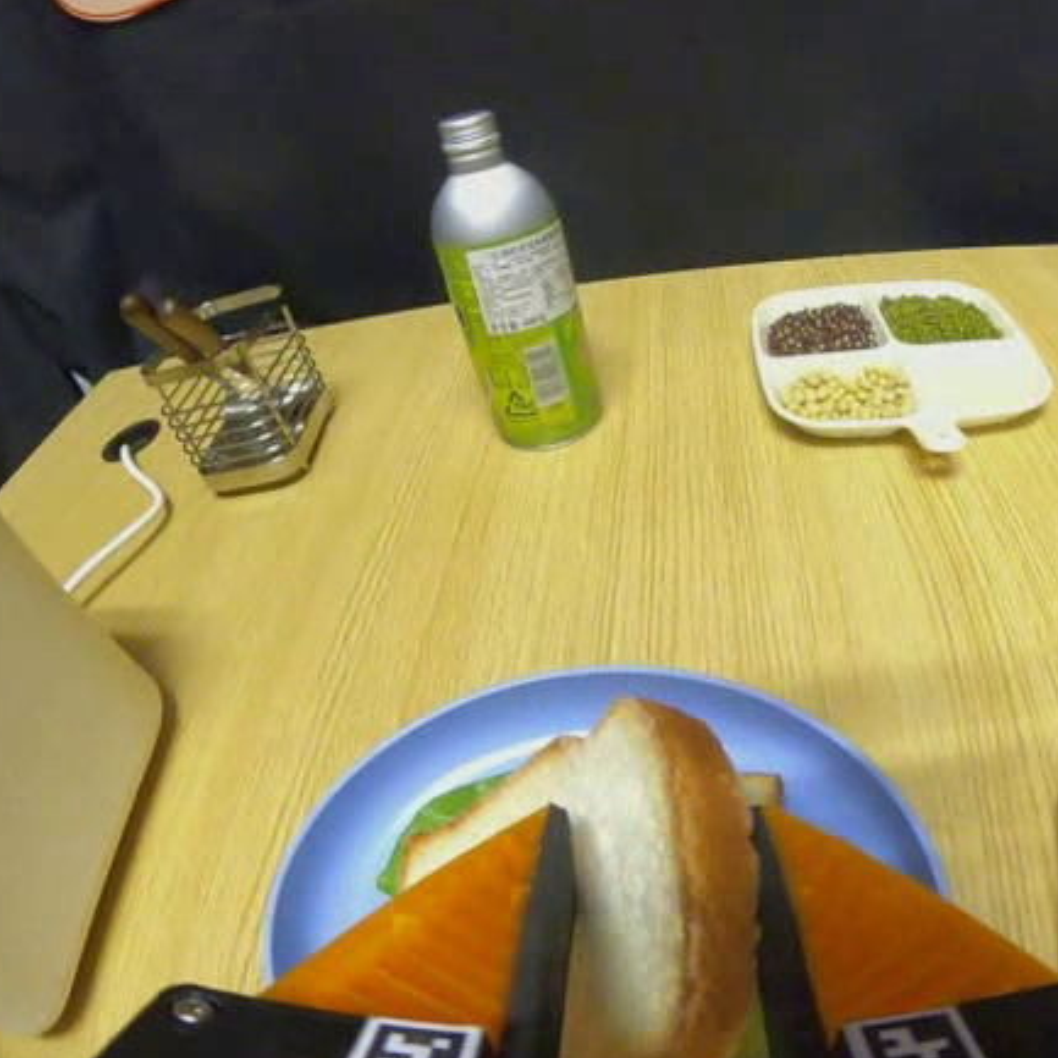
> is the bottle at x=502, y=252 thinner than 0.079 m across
Yes.
